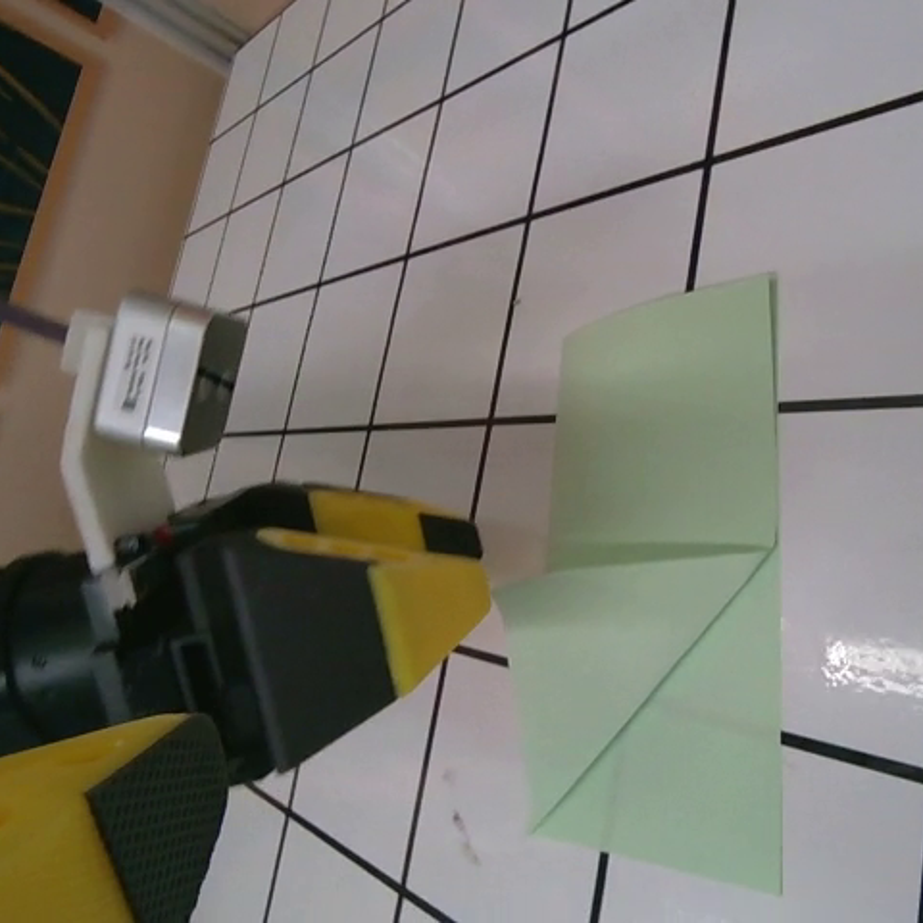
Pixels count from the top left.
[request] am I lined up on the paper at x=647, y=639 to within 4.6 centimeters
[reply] nope
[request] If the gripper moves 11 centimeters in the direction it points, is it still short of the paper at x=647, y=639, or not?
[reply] yep
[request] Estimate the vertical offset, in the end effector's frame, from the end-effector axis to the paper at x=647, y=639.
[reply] down: 9.4 centimeters
